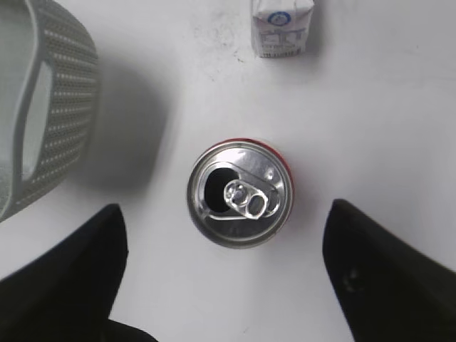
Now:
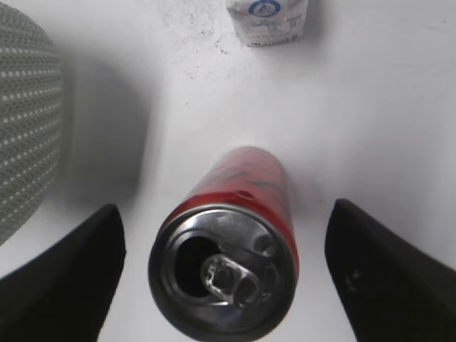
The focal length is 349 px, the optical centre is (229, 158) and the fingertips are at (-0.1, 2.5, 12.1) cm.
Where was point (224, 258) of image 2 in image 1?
[241, 182]
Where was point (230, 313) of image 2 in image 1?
[242, 226]
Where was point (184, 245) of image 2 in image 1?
[212, 175]
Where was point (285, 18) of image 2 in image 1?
[293, 28]
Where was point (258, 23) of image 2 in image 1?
[273, 32]
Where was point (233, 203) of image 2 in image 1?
[250, 142]
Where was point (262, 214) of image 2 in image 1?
[272, 152]
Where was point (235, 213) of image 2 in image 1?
[252, 151]
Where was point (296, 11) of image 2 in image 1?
[301, 24]
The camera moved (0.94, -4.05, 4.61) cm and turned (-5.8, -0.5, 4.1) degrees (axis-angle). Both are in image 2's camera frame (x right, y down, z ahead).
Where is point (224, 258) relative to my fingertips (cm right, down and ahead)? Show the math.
In image 1: (241, 182)
Lens distortion: small
Without the rotation = (241, 182) rotated by (5.8, 0.5, -4.1) degrees = (244, 146)
Parallax in y = 146 − 258 = -112 px
Pixels from centre = 146 − 158 = -12 px
Depth = (focal length × move down − pixels from centre × move ahead) / parallax = (349 × (-4.05) − (-12) × 4.61) / (-112) = (-1413.45 − (-55.32)) / (-112) = -1358.13 / (-112) = 12.1 cm
Right of the camera = (x − centre x) × depth / focal length = (224 − 229) × 12.1 / 349 = -0.2 cm
Down from the camera = (y − centre y) × depth / focal length = (258 − 158) × 12.1 / 349 = 3.5 cm
From the fingertips = (right, down, depth) − fingertips = (-0.2, 3.5, 12.1) − (-0.1, 2.5, 12.1) = (-0.1, 1.0, 0.0) cm
Is that point where the fingertips would close? yes
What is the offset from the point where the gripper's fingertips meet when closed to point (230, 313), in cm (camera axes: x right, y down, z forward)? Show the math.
In image 1: (242, 226)
Lens distortion: small
Without the rotation = (242, 226) rotated by (5.8, 0.5, -4.1) degrees = (248, 189)
Parallax in y = 189 − 313 = -124 px
Pixels from centre = 189 − 158 = 31 px
Depth = (focal length × move down − pixels from centre × move ahead) / parallax = (349 × (-4.05) − 31 × 4.61) / (-124) = (-1413.45 − 142.91) / (-124) = -1556.36 / (-124) = 12.6 cm
Right of the camera = (x − centre x) × depth / focal length = (230 − 229) × 12.6 / 349 = 0.0 cm
Down from the camera = (y − centre y) × depth / focal length = (313 − 158) × 12.6 / 349 = 5.6 cm
From the fingertips = (right, down, depth) − fingertips = (0.0, 5.6, 12.6) − (-0.1, 2.5, 12.1) = (0.1, 3.1, 0.5) cm
Is that point where the fingertips would close? no
